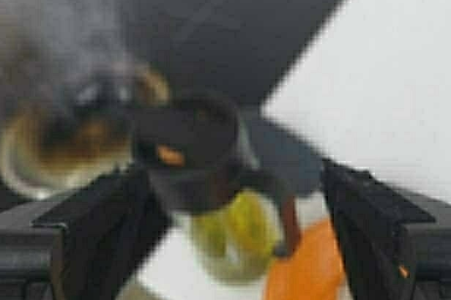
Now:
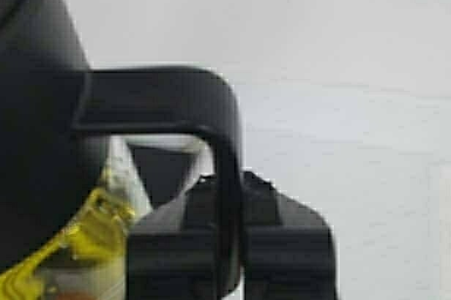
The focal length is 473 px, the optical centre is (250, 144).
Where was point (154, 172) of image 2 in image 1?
out of view
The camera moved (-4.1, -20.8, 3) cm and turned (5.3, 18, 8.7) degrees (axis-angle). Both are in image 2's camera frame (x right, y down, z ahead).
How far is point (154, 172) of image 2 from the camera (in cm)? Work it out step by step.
Match in image 1: out of view, so can't triangulate
Depth by eye ≈ 58.8 cm
